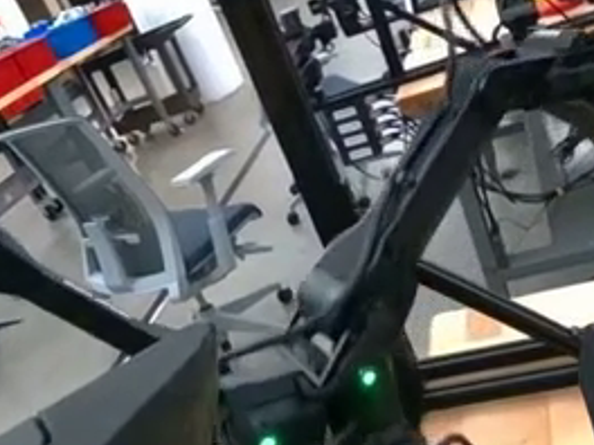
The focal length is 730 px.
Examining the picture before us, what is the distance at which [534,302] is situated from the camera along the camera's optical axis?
0.917 m

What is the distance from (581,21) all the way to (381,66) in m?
0.651

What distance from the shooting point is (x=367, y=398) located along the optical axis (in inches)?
19.68

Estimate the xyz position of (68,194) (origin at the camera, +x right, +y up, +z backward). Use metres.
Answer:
(-0.728, 0.090, -2.391)

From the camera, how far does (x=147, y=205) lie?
7.648ft

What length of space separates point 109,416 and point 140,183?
2327mm

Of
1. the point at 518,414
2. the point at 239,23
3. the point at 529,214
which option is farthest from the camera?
the point at 529,214

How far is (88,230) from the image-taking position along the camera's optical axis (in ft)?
7.800

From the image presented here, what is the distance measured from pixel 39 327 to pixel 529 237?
8.261 ft

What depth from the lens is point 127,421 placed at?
0.243 ft

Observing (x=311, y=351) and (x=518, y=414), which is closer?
(x=311, y=351)

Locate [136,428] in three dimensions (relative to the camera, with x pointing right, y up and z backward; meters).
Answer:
(-0.016, -0.021, -0.075)

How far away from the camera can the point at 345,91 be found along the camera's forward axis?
2095mm

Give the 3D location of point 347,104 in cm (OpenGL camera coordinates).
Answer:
(14.8, 33.6, -208.1)

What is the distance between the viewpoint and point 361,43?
245.4 centimetres

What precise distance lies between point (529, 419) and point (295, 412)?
364mm

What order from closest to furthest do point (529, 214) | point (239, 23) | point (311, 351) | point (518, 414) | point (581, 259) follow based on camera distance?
point (311, 351)
point (239, 23)
point (518, 414)
point (581, 259)
point (529, 214)

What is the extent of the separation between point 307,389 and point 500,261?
175.9 cm

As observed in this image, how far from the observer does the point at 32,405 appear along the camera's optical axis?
3040 millimetres

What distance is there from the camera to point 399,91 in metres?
1.998

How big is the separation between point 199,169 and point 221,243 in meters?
0.253

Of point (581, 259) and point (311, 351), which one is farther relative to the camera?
point (581, 259)

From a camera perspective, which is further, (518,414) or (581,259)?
(581,259)
